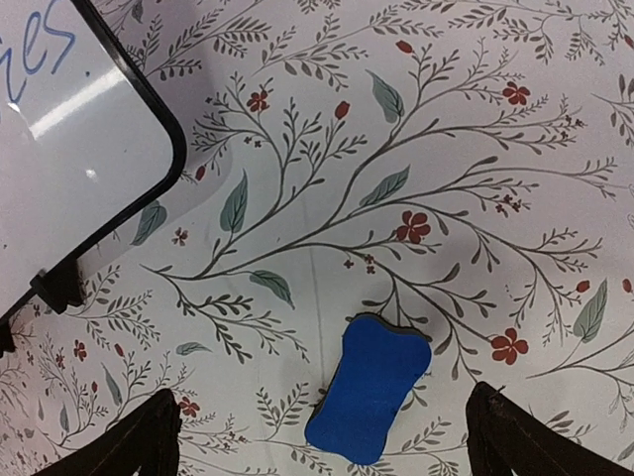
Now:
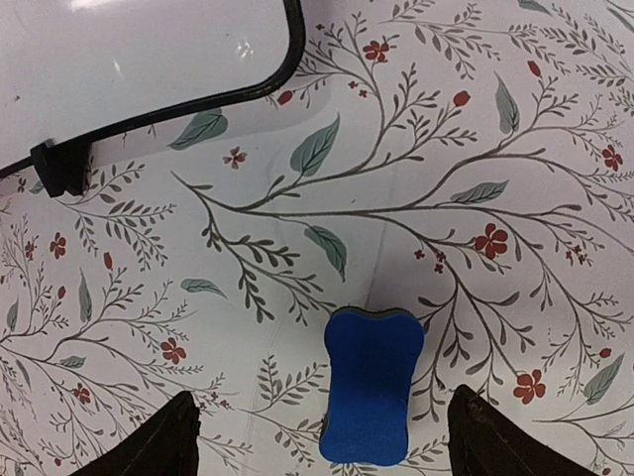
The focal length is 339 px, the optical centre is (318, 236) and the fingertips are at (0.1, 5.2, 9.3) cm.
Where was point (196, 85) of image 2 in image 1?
[123, 195]
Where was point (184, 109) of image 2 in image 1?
[125, 214]
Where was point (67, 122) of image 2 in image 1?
[48, 253]
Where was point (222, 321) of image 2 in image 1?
[215, 371]
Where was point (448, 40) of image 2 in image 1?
[315, 61]
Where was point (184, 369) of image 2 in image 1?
[202, 419]
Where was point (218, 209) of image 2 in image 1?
[182, 283]
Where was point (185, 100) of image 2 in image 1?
[122, 209]
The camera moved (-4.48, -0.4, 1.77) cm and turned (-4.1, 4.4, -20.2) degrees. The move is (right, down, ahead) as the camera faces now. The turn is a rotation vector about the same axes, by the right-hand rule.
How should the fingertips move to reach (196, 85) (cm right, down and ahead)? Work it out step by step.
Same point in image 1: (123, 195)
Lens distortion: too large to triangulate
Depth ~ 12.2 cm
Right of the camera ~ -5.0 cm
Down from the camera ~ -6.1 cm
Offset = (right, down, depth) - fingertips = (-5.0, -6.1, 12.2) - (0.1, 5.2, 9.3) = (-5.1, -11.3, 2.9) cm
Between the fingers? no
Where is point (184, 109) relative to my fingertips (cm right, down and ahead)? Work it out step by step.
Same point in image 1: (125, 214)
Lens distortion: too large to triangulate
Depth ~ 12.9 cm
Right of the camera ~ -5.7 cm
Down from the camera ~ -5.4 cm
Offset = (right, down, depth) - fingertips = (-5.7, -5.4, 12.9) - (0.1, 5.2, 9.3) = (-5.8, -10.6, 3.6) cm
Between the fingers? no
